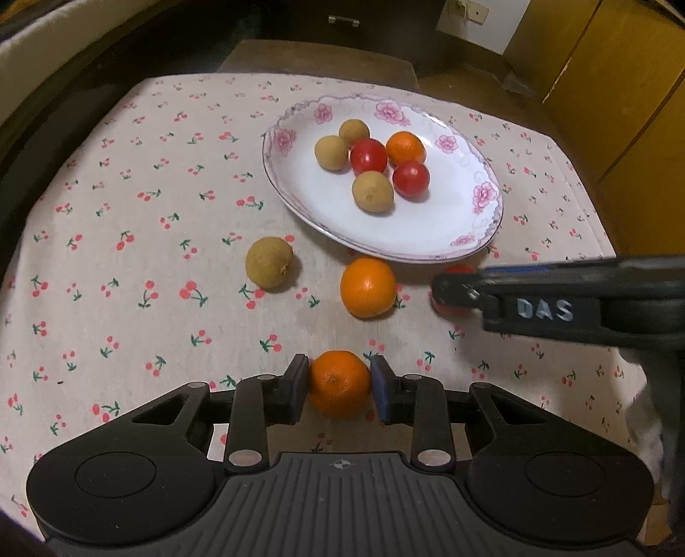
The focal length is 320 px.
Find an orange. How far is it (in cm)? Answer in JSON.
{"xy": [338, 378], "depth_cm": 14.4}
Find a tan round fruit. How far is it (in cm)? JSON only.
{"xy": [269, 256], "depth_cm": 17.9}
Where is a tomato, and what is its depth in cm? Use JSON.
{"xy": [367, 155], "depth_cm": 22.8}
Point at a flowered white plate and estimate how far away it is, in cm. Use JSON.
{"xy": [453, 221], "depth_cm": 23.8}
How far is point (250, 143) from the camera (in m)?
0.25
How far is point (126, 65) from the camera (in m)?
0.26
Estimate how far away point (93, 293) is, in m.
0.17
